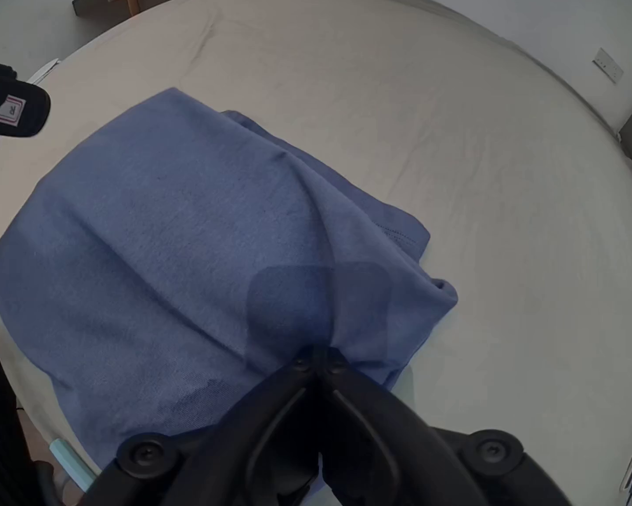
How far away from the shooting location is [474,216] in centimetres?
15.5

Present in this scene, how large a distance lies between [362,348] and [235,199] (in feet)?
0.311

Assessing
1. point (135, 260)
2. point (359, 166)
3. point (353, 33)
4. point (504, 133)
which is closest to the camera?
point (135, 260)

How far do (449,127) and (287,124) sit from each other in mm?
151

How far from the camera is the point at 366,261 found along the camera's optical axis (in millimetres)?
113

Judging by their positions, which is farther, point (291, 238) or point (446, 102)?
point (446, 102)

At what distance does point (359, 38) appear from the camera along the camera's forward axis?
271 millimetres

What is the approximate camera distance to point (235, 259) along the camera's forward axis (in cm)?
11.2

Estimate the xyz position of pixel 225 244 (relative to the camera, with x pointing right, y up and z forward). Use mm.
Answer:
(-43, 4, 114)

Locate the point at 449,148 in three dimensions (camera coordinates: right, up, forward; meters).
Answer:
(0.114, 0.088, 0.181)

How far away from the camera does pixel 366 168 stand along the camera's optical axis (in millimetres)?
162

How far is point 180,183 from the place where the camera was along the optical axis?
4.72 inches

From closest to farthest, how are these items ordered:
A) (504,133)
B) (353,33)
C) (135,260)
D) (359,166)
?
(135,260), (359,166), (504,133), (353,33)

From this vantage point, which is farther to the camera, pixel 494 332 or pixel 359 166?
pixel 359 166

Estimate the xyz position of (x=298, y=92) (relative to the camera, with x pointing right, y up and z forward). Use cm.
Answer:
(-1.6, 14.4, 19.4)

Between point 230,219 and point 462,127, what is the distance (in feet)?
0.748

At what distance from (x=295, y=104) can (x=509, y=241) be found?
0.665 feet

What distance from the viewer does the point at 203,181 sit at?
0.122 meters

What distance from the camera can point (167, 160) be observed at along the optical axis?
12.3 centimetres

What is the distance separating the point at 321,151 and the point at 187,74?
19.7 cm

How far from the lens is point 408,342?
0.114m

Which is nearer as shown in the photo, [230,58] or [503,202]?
[503,202]

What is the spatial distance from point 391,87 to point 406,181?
5.22 inches
